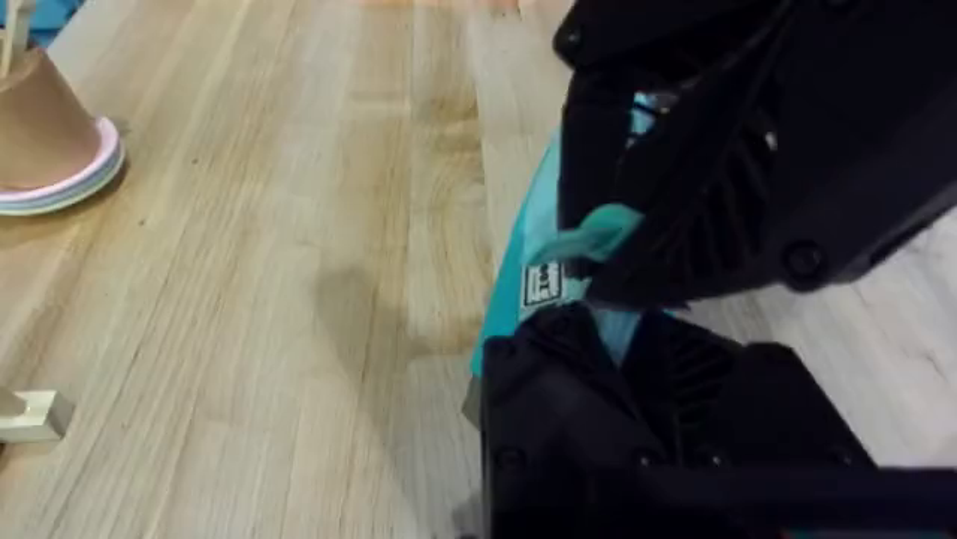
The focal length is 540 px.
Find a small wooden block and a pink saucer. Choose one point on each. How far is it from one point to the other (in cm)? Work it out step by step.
Small wooden block: pixel (30, 416), depth ≈ 21.5 cm
Pink saucer: pixel (108, 147), depth ≈ 30.6 cm
Difference across the image ≈ 13.1 cm
Depth difference = 30.6 − 21.5 = 9.1 cm
Distance = √(difference across the image² + depth difference²) = √(13.1² + 9.1²) = 16.0 cm
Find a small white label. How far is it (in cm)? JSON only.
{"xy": [542, 285], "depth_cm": 18.2}
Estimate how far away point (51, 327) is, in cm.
25.7
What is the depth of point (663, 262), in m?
0.159
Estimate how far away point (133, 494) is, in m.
0.213
